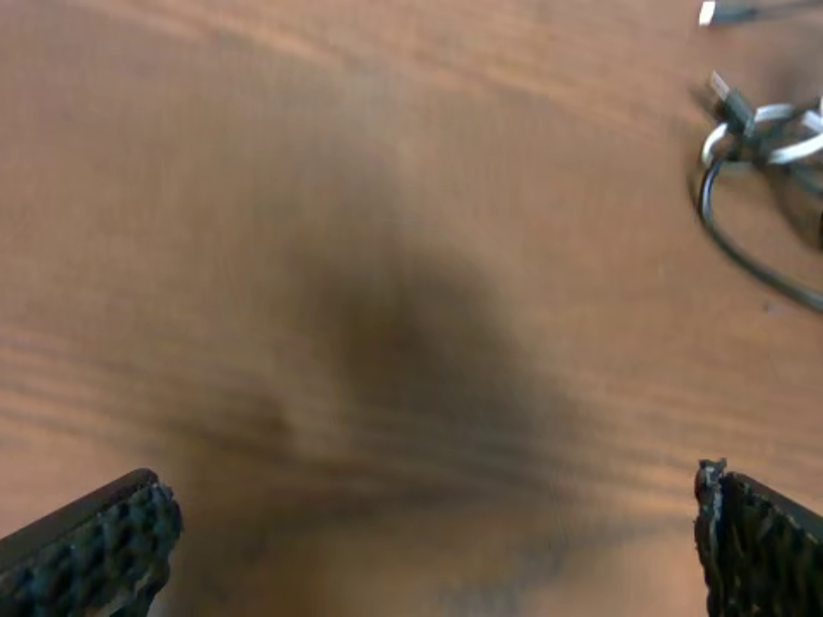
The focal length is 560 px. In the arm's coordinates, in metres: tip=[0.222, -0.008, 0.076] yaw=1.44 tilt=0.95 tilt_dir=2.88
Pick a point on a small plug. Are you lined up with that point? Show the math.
Small plug: pixel (734, 110)
Where the gripper would land if lowered straight down: (387, 546)
Offset right in the image ≈ 0.157 m
Offset up in the image ≈ 0.200 m
Image right, in the arm's axes = (cos(yaw), sin(yaw)) = (cos(1.44), sin(1.44)) = (0.130, 0.991)
Image up, in the arm's axes = (-sin(yaw), cos(yaw)) = (-0.991, 0.130)
Move = offset right × image right + offset up × image up = 0.157 × (0.130, 0.991) + 0.200 × (-0.991, 0.130) = (-0.178, 0.182) m
Goal = tip + move = (0.222, -0.008) + (-0.178, 0.182) = (0.044, 0.174) m
Distance to move = √((-0.178)² + 0.182²) = 0.255 m
Lined up (within 0.02 m)? 0.255 ≥ 0.02, so no
